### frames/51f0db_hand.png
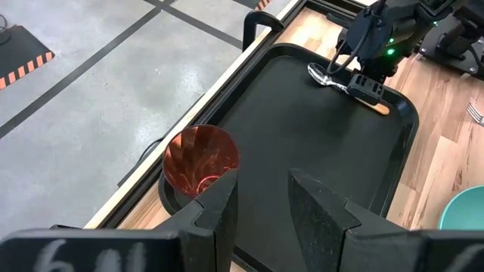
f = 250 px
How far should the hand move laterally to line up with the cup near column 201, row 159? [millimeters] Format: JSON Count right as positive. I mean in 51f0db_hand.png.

{"right_mm": -70}

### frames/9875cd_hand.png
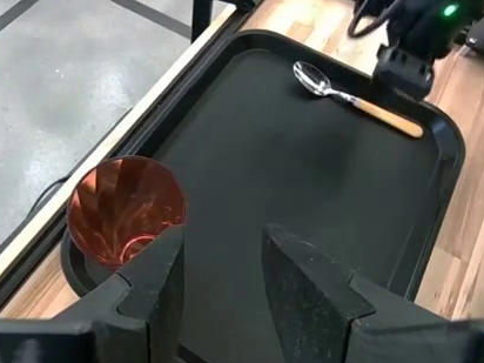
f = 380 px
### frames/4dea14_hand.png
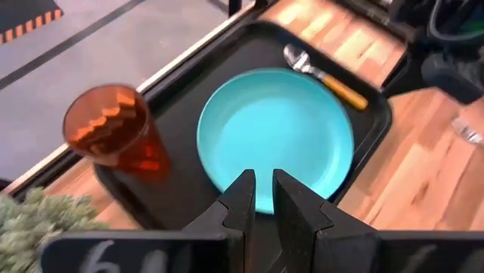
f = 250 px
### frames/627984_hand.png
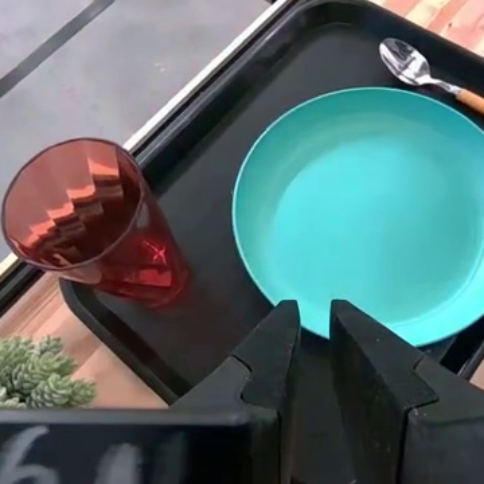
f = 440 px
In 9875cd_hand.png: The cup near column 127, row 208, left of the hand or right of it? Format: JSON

{"estimate": "left"}

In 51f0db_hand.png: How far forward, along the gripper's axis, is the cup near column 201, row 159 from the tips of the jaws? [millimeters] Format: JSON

{"estimate_mm": 218}

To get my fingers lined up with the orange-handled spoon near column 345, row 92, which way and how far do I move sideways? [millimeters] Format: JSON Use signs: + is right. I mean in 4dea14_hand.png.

{"right_mm": 185}

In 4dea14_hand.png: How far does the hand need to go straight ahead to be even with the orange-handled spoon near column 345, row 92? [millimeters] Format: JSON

{"estimate_mm": 379}

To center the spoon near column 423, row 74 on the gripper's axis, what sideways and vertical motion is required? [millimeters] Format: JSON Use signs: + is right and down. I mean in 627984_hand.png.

{"right_mm": 144, "down_mm": -70}

